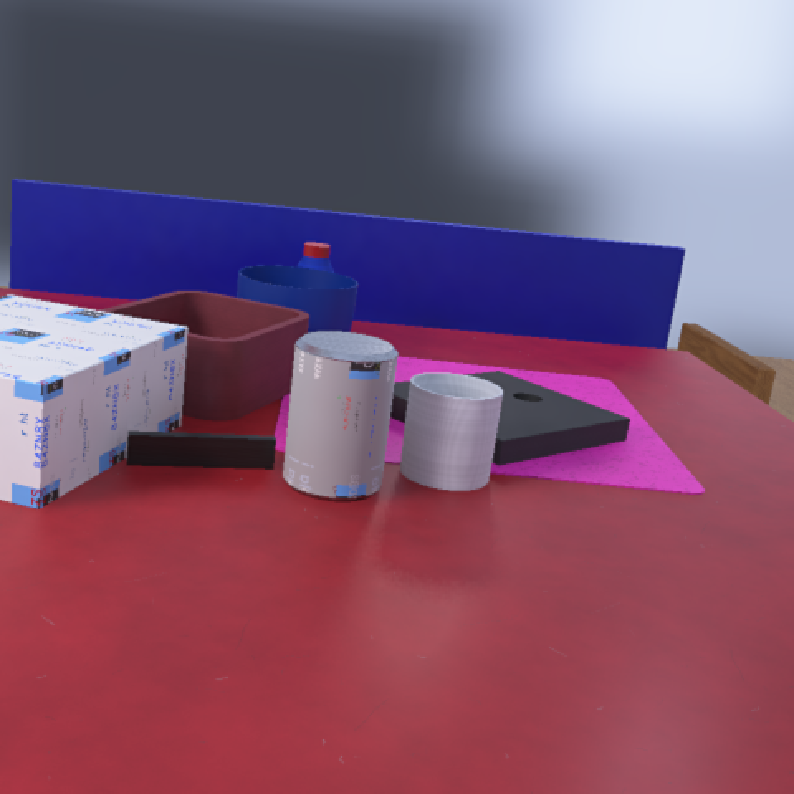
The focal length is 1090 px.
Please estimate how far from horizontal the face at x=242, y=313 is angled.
About 90°
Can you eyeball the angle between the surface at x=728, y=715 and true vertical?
About 90°
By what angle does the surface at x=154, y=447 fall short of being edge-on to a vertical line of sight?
About 0°
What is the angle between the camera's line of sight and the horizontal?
About 16°
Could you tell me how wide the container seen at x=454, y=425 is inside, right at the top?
About 2.6in
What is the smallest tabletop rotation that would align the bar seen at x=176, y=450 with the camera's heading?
About 73°
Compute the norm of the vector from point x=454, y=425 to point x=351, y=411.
About 3.7in
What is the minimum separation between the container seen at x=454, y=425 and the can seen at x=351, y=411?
About 1.1in
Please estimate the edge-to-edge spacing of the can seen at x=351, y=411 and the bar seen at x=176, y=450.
About 0.5in
